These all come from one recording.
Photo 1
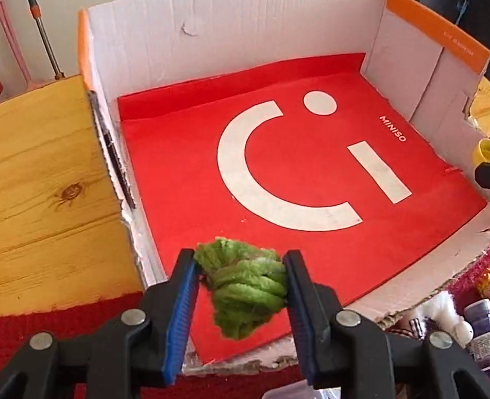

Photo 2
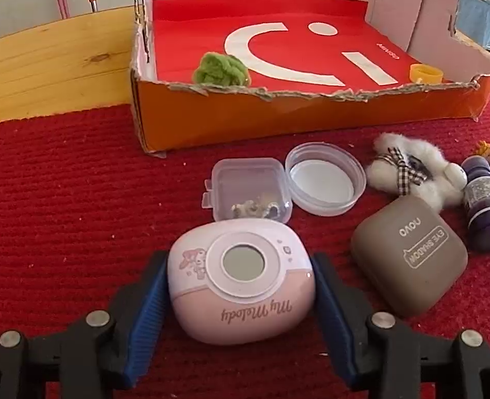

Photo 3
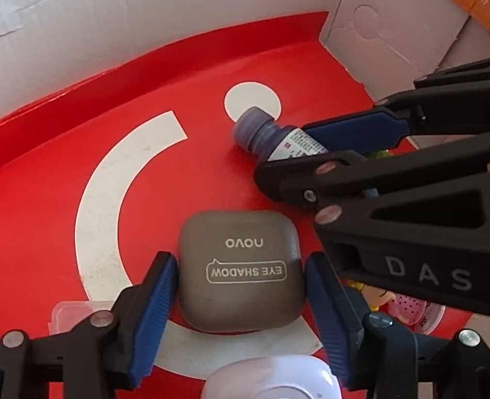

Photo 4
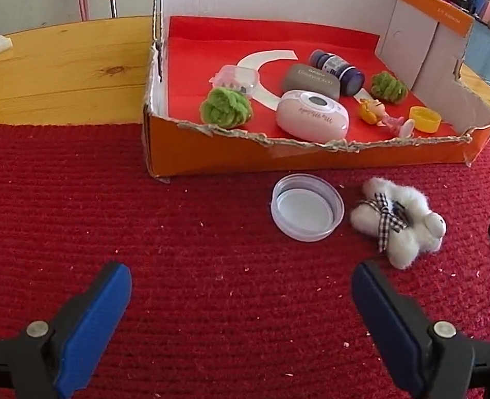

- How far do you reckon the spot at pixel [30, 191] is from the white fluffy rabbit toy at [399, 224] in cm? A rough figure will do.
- Around 22 cm, point to point.
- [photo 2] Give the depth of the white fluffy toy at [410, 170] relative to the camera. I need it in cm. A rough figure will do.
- Maybe 15 cm.
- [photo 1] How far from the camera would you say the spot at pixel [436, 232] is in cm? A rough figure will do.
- About 20 cm from the camera.
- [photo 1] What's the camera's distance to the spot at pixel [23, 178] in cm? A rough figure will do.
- Maybe 20 cm.
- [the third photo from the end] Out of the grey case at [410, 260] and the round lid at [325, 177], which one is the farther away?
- That's the round lid.
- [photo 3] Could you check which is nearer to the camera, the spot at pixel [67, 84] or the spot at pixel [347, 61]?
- It looks like the spot at pixel [67, 84] is nearer.
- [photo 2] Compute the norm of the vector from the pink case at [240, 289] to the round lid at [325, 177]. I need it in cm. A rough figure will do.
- Straight line: 8 cm.
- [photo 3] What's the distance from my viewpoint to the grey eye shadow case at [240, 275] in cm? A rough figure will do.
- 11 cm from the camera.
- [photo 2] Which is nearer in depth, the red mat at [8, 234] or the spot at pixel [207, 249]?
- The spot at pixel [207, 249], it seems.
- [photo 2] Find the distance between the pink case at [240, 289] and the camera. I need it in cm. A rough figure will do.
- Maybe 10 cm.
